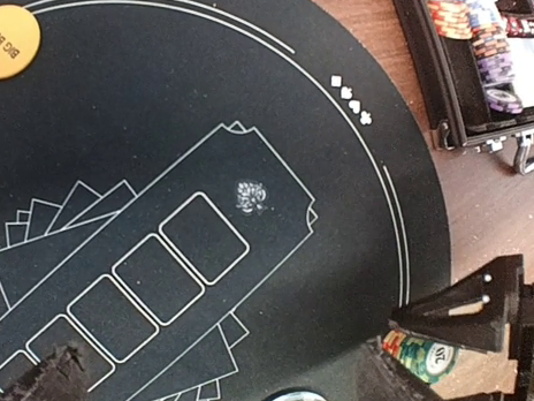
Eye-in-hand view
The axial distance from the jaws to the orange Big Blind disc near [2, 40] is 15.2 cm.
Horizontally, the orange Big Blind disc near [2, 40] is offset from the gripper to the left.
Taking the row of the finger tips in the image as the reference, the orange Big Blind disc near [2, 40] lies above it.
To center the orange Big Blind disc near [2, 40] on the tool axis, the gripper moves 13.4 cm left and 7.2 cm up.
